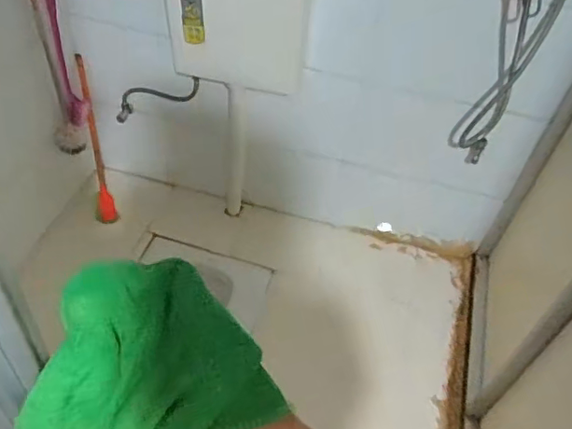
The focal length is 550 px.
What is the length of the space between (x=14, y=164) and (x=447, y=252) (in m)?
1.377

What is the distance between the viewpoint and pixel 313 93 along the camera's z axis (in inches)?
71.59

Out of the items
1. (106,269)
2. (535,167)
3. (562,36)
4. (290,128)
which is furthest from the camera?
(290,128)

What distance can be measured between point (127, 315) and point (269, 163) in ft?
4.988

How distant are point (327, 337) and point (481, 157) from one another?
0.727 metres

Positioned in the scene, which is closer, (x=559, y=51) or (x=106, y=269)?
(x=106, y=269)

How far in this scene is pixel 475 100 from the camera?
155.6 cm

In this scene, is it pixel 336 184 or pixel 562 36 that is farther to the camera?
pixel 336 184

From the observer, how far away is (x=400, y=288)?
5.950 ft

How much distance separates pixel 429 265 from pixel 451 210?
0.196 meters

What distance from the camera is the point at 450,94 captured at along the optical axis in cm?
163.3

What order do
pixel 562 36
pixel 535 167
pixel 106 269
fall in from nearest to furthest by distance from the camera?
pixel 106 269 → pixel 562 36 → pixel 535 167

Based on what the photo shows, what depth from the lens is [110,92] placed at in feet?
5.788

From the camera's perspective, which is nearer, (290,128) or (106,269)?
(106,269)

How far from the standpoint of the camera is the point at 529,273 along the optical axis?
1592mm

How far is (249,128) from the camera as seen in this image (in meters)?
1.805

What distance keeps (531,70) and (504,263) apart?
1.914 ft

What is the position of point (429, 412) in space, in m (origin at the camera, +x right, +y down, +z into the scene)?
(0.385, 0.534, 1.484)

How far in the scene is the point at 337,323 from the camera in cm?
177.0

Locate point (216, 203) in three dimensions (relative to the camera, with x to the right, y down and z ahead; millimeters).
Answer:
(-247, -36, 1942)

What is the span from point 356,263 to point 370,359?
0.352 metres

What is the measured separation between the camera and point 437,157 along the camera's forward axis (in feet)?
5.742

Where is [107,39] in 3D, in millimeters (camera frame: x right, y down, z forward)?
(-548, -536, 1697)
